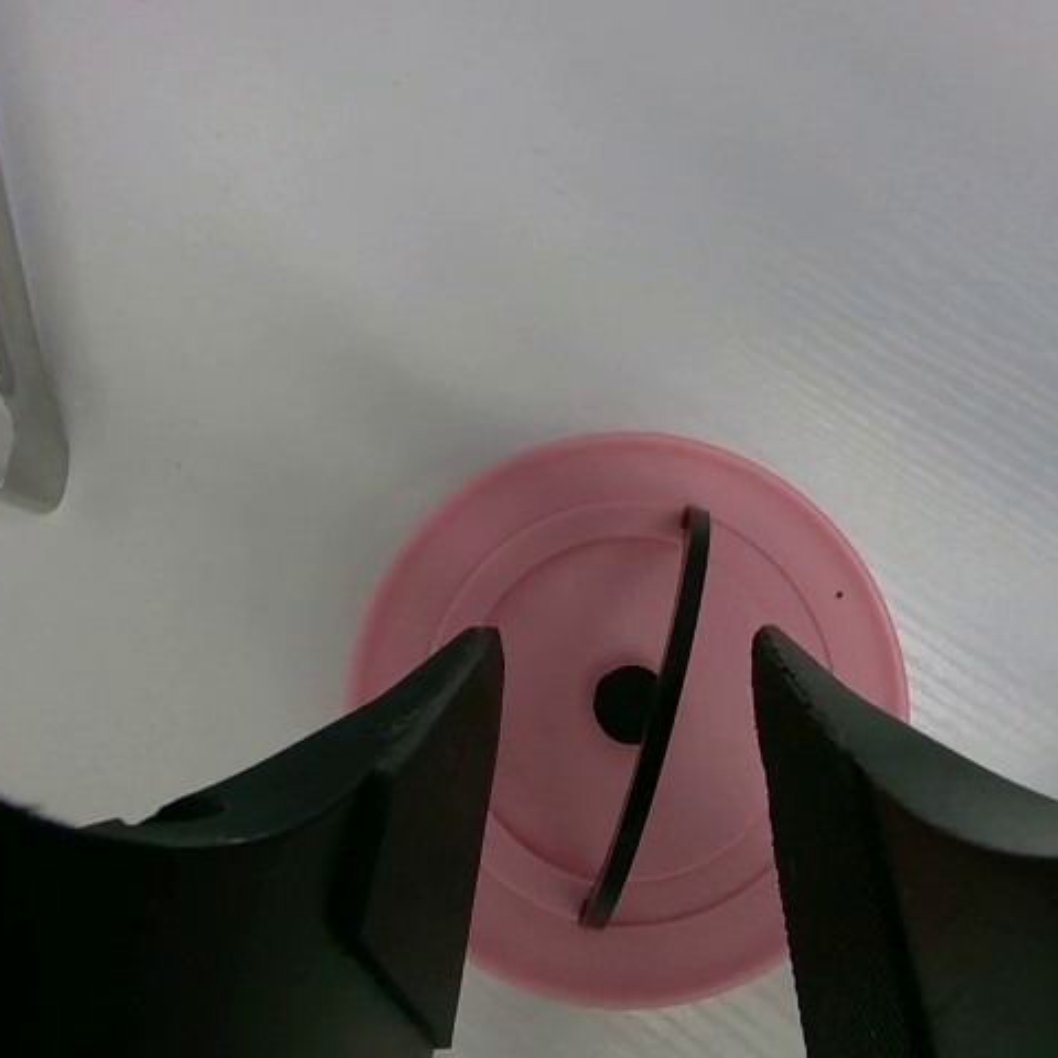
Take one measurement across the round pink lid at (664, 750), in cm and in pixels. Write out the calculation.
Real size: about 11.9 cm
Endpoints: (527, 453), (766, 971)
Size in the image = sqrt((766 - 527)^2 + (971 - 453)^2) = 570 px
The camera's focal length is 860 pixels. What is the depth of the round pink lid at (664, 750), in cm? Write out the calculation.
Depth = focal length * real size / size in the image = 860 * 11.9 / 570 = 18.0 cm
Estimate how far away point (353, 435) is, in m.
0.204
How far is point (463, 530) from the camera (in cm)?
18.4
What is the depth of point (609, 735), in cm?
18.1
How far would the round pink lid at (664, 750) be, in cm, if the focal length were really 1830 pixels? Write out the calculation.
Depth = focal length * real size / size in the image = 1830 * 11.9 / 570 = 38.2 cm
